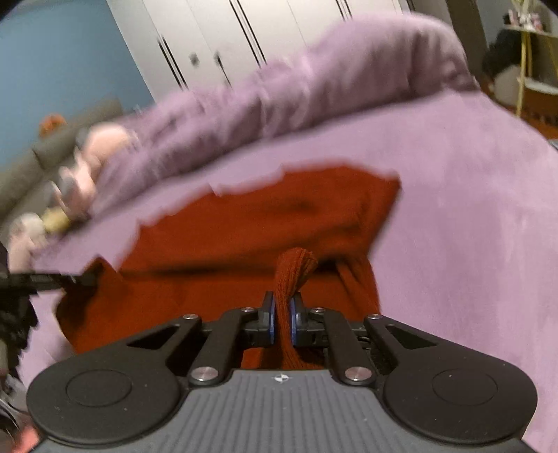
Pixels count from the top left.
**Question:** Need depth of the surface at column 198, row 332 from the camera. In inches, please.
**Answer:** Around 3.3 in

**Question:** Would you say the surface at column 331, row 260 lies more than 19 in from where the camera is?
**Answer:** No

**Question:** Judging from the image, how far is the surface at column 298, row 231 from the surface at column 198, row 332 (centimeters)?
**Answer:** Around 19.6 cm

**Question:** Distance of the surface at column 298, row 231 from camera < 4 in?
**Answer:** No

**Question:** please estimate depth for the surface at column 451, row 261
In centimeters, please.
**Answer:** Around 18.3 cm

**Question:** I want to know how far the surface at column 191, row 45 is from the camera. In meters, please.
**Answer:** Around 1.791 m

